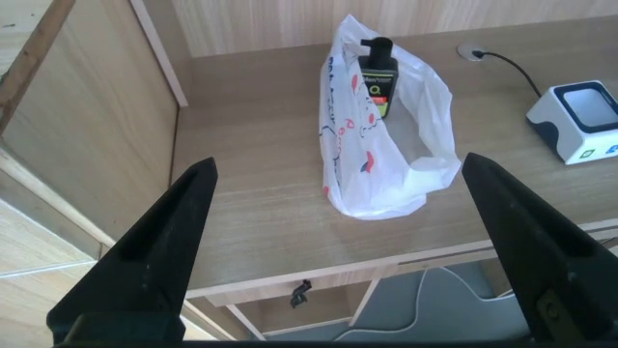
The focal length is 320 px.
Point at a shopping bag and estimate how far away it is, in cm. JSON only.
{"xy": [386, 175], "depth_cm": 34.5}
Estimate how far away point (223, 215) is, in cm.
44.3
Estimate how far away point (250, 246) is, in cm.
41.8
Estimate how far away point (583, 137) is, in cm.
45.8
